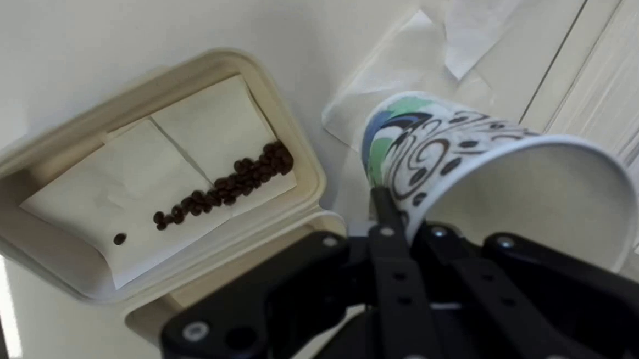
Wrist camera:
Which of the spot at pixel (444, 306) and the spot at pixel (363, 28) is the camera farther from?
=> The spot at pixel (363, 28).
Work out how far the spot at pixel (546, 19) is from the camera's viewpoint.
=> 340 mm.
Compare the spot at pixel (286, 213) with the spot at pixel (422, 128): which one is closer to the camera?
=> The spot at pixel (422, 128).
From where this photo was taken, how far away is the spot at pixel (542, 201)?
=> 181 mm.
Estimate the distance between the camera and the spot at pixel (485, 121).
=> 154 mm.
